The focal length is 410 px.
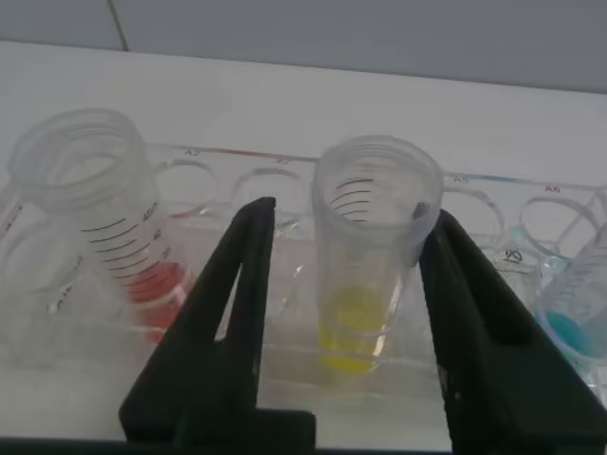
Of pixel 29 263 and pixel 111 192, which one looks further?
pixel 29 263

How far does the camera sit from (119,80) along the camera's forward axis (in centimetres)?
32.6

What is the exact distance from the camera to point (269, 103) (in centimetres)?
31.0

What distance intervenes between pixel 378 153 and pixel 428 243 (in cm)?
3.2

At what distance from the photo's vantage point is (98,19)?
1.073 feet

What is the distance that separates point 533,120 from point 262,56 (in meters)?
0.215

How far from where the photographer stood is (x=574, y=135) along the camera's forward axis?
11.45 inches

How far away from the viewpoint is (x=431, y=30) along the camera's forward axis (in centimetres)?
30.1

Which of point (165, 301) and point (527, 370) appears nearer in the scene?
point (527, 370)

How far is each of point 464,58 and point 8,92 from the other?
0.350m

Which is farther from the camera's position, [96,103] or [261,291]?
[96,103]

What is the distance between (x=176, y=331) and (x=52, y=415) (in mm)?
132

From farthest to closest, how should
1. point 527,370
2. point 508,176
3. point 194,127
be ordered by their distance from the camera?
point 194,127, point 508,176, point 527,370

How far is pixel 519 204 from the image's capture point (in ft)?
0.824

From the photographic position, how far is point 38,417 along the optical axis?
175 mm

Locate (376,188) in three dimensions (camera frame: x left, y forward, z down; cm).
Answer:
(-2.5, 13.8, -1.3)

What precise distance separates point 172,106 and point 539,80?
0.931 ft

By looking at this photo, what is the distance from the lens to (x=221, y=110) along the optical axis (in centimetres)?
30.4

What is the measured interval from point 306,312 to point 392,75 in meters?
0.225

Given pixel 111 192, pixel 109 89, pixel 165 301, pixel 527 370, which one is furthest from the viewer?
pixel 109 89

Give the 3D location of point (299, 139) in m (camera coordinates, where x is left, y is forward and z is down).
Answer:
(0.003, 0.285, -0.061)

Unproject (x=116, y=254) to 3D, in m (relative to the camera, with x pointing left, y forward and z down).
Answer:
(0.050, 0.110, 0.007)

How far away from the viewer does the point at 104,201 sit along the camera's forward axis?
0.099m
